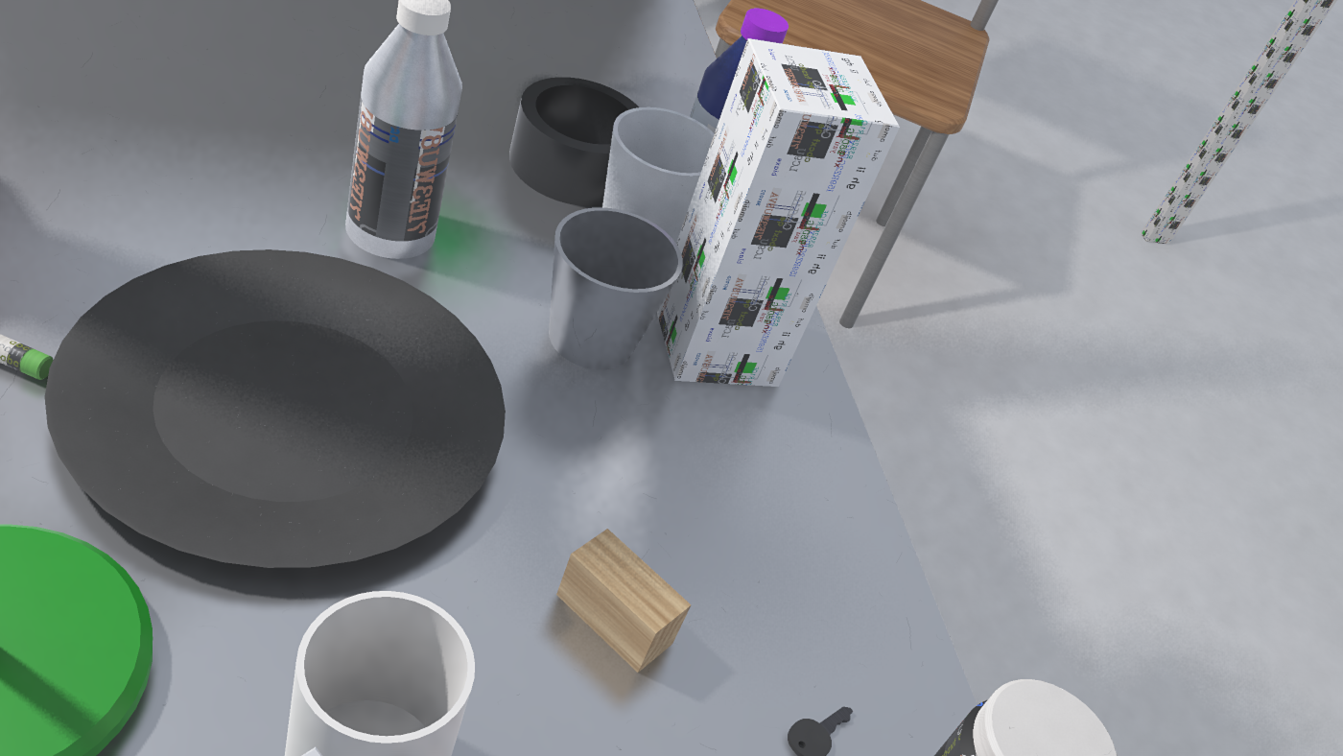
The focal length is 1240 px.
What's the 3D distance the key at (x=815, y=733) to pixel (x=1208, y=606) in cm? Around 160.8 cm.
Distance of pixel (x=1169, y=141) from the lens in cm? Its depth is about 325.5 cm.
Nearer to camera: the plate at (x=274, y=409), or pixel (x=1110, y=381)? The plate at (x=274, y=409) is closer.
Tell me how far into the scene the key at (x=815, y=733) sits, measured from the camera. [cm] Estimated at 63.7 cm.
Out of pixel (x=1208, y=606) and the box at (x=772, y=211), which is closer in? The box at (x=772, y=211) sits closer.
